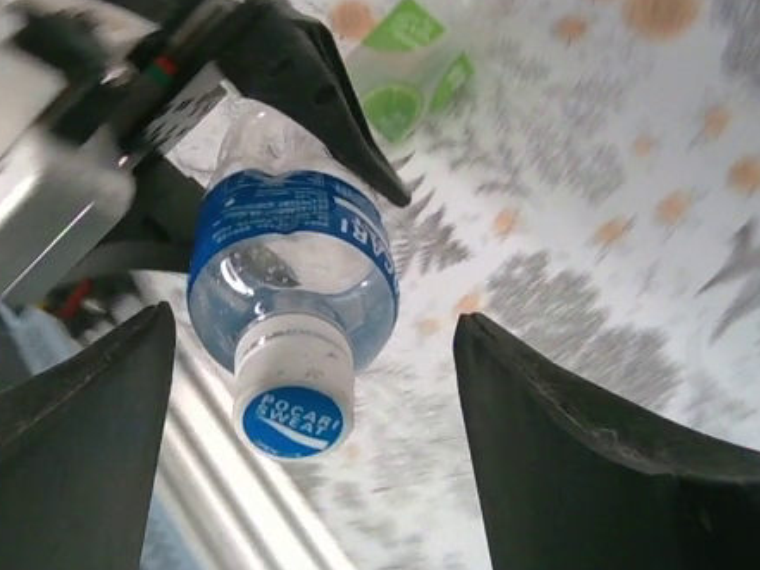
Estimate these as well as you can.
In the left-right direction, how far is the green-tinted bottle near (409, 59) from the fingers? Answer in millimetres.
53 millimetres right

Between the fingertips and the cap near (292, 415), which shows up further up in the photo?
the fingertips

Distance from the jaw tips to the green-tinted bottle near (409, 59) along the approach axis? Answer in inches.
roughly 10.5 inches

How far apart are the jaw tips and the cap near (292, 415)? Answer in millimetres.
roughly 26 millimetres

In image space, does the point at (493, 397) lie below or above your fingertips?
below

